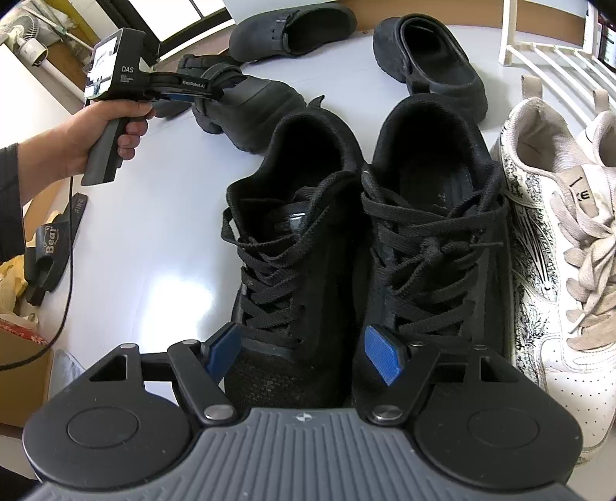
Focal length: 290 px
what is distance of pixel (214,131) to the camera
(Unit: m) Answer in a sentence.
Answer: Pixel (214,131) lies at roughly 0.441 metres from the camera.
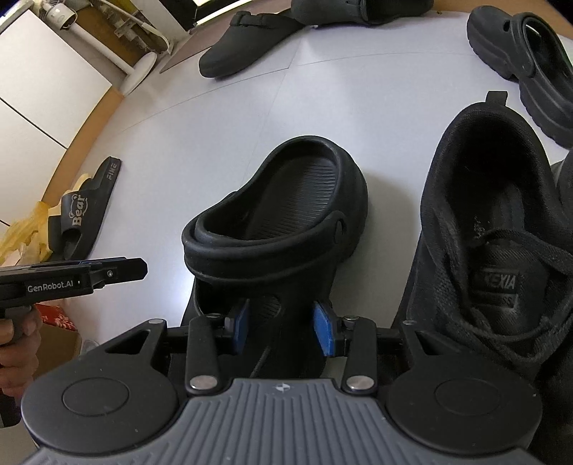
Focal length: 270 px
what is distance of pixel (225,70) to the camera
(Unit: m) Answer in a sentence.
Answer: Pixel (225,70) lies at roughly 0.447 metres from the camera.
